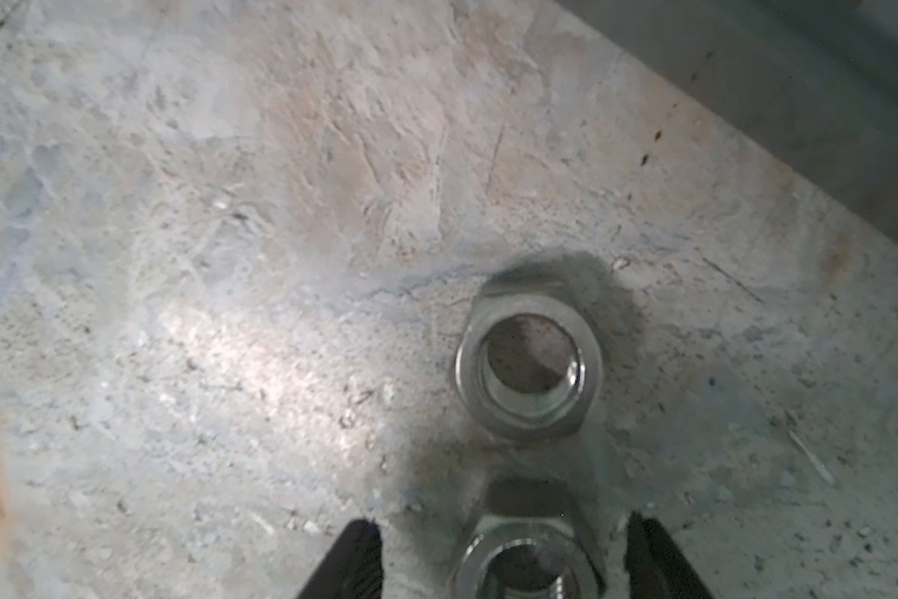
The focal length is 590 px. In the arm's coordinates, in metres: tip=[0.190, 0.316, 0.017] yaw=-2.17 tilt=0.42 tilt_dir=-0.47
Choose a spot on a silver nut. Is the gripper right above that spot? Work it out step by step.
Silver nut: at (530, 582)
Where the gripper would land: (491, 551)
Offset right in the picture ≈ 0.007 m
Offset up in the picture ≈ -0.009 m
Picture right, in the arm's axes = (cos(yaw), sin(yaw)) = (cos(-2.17), sin(-2.17)) = (-0.564, -0.826)
Picture up, in the arm's axes = (-sin(yaw), cos(yaw)) = (0.826, -0.564)
Move = offset right * picture right + offset up * picture up = 0.007 * (-0.564, -0.826) + (-0.009) * (0.826, -0.564) = (-0.011, -0.001) m
New position = tip + move = (0.190, 0.316) + (-0.011, -0.001) = (0.179, 0.315) m
Distance to move = sqrt((-0.011)^2 + (-0.001)^2) = 0.011 m
Lined up (within 0.02 m)? 0.011 < 0.02, so yes
